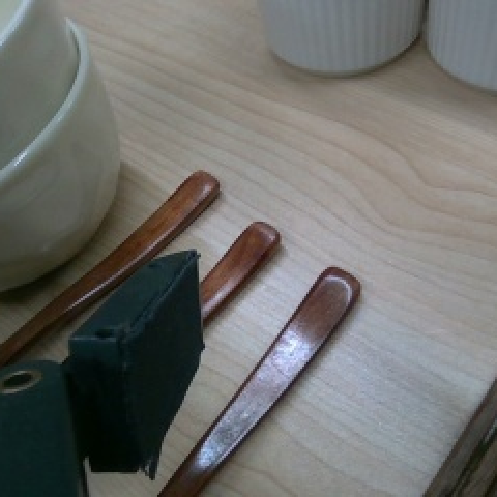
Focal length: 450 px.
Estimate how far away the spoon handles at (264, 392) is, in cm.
13.9
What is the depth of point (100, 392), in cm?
6.6
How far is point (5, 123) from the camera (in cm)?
12.1
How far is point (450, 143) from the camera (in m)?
0.195
